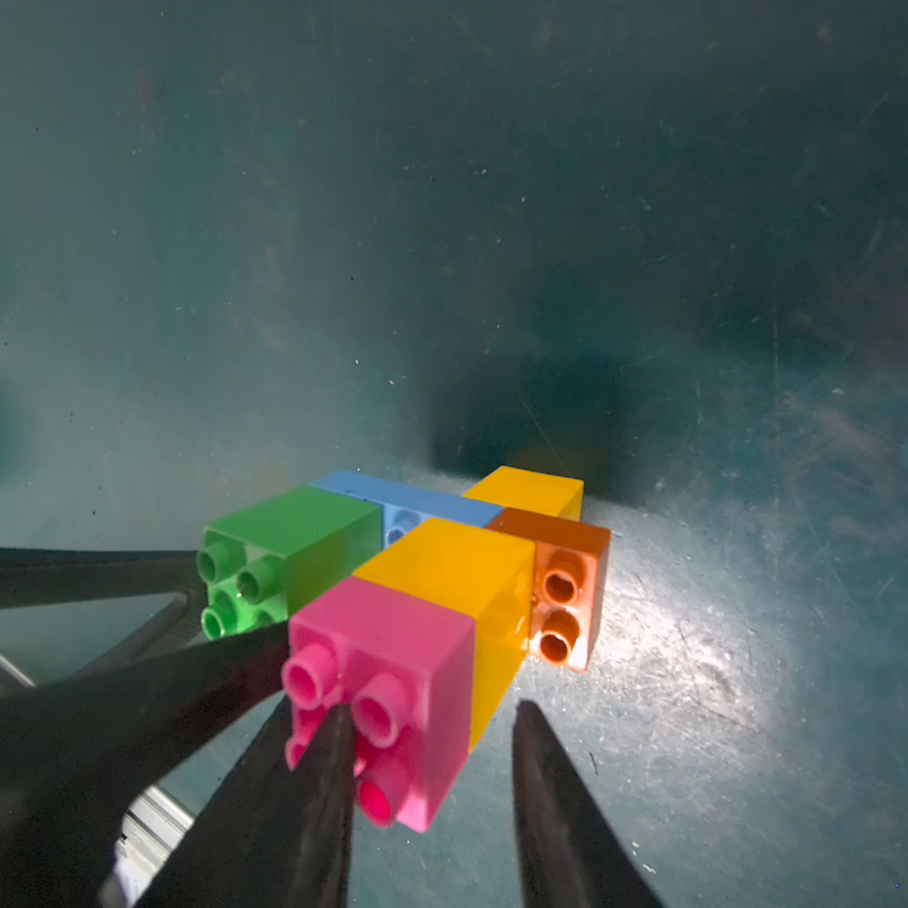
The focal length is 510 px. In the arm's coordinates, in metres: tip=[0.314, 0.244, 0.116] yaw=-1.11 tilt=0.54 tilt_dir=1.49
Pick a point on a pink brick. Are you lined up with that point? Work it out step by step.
Pink brick: at (381, 657)
Going straight down, the gripper lands at: (420, 738)
Error right in the picture ≈ -0.003 m
Error up in the picture ≈ 0.019 m
Picture right, in the arm's axes = (cos(yaw), sin(yaw)) = (cos(-1.11), sin(-1.11)) = (0.445, -0.896)
Picture up, in the arm's axes = (-sin(yaw), cos(yaw)) = (0.896, 0.445)
Move = error right × picture right + error up × picture up = -0.003 × (0.445, -0.896) + 0.019 × (0.896, 0.445) = (0.016, 0.011) m
Goal = tip + move = (0.314, 0.244) + (0.016, 0.011) = (0.330, 0.255) m
Length of the move = √(0.016² + 0.011²) = 0.019 m
Lined up (within 0.02 m)? 0.019 < 0.02, so yes
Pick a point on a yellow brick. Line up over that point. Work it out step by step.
Yellow brick: at (512, 486)
Going straight down, the gripper lands at: (420, 738)
Error right in the picture ≈ -0.008 m (measured in the arm's xy plane; from this camera angle, the point appears right of the landing spot)
Error up in the picture ≈ 0.024 m
Picture right, in the arm's axes = (cos(yaw), sin(yaw)) = (cos(-1.11), sin(-1.11)) = (0.445, -0.896)
Picture up, in the arm's axes = (-sin(yaw), cos(yaw)) = (0.896, 0.445)
Move = error right × picture right + error up × picture up = -0.008 × (0.445, -0.896) + 0.024 × (0.896, 0.445) = (0.018, 0.018) m
Goal = tip + move = (0.314, 0.244) + (0.018, 0.018) = (0.332, 0.262) m
Length of the move = √(0.018² + 0.018²) = 0.025 m
Lined up to begin with (within 0.02 m)? 0.025 ≥ 0.02, so no
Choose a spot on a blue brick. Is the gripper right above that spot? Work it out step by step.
Blue brick: at (406, 502)
Going straight down, the gripper lands at: (420, 738)
Error right in the picture ≈ -0.032 m
Error up in the picture ≈ 0.023 m
Picture right, in the arm's axes = (cos(yaw), sin(yaw)) = (cos(-1.11), sin(-1.11)) = (0.445, -0.896)
Picture up, in the arm's axes = (-sin(yaw), cos(yaw)) = (0.896, 0.445)
Move = error right × picture right + error up × picture up = -0.032 × (0.445, -0.896) + 0.023 × (0.896, 0.445) = (0.006, 0.039) m
Goal = tip + move = (0.314, 0.244) + (0.006, 0.039) = (0.320, 0.283) m
Length of the move = √(0.006² + 0.039²) = 0.039 m
Lined up (within 0.02 m)? 0.039 ≥ 0.02, so no
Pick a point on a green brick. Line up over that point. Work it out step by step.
Green brick: at (281, 550)
Going straight down, the gripper lands at: (420, 738)
Error right in the picture ≈ -0.046 m
Error up in the picture ≈ 0.020 m
Picture right, in the arm's axes = (cos(yaw), sin(yaw)) = (cos(-1.11), sin(-1.11)) = (0.445, -0.896)
Picture up, in the arm's axes = (-sin(yaw), cos(yaw)) = (0.896, 0.445)
Move = error right × picture right + error up × picture up = -0.046 × (0.445, -0.896) + 0.020 × (0.896, 0.445) = (-0.003, 0.050) m
Goal = tip + move = (0.314, 0.244) + (-0.003, 0.050) = (0.311, 0.294) m
Length of the move = √((-0.003)² + 0.050²) = 0.050 m
Lined up to begin with (within 0.02 m)? 0.050 ≥ 0.02, so no
